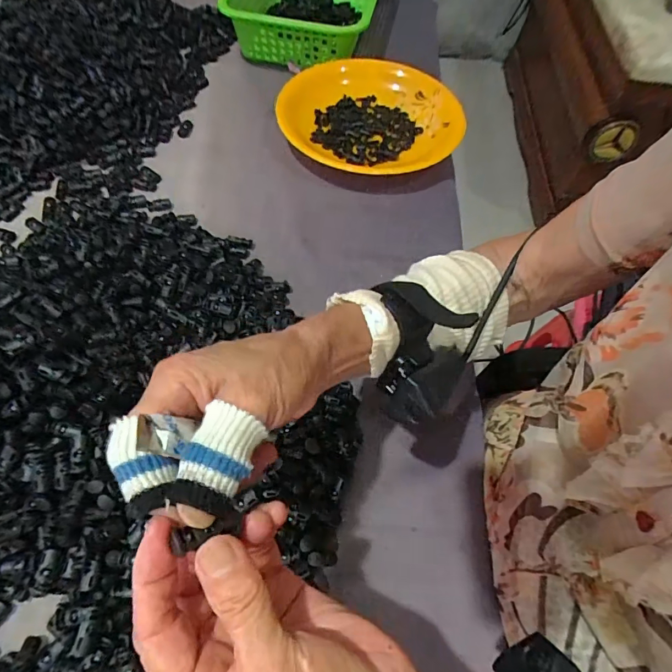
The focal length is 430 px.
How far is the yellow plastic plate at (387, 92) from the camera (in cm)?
57.9
